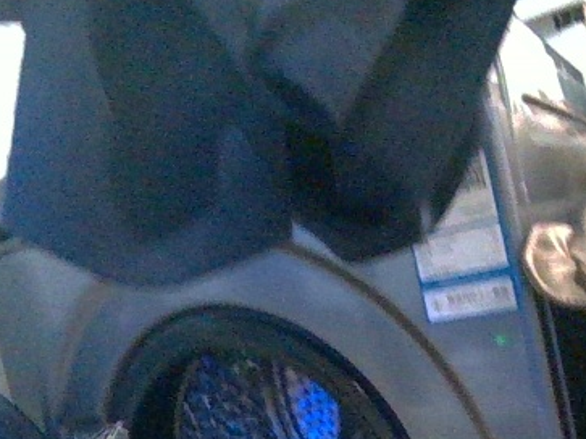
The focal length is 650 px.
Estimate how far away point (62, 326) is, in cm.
65.6
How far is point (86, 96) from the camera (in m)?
0.244
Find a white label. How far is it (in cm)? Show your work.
Pixel: (465, 301)
Endpoints: (427, 306), (514, 291)
Size in the image = √((514 - 427)² + (306 - 291)²) = 88 px
Physical size ≈ 6.0 cm
Distance from the camera = focal length × physical size / size in the image = 650 × 6.0 / 88 = 44.3 cm
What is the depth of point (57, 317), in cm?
65.8
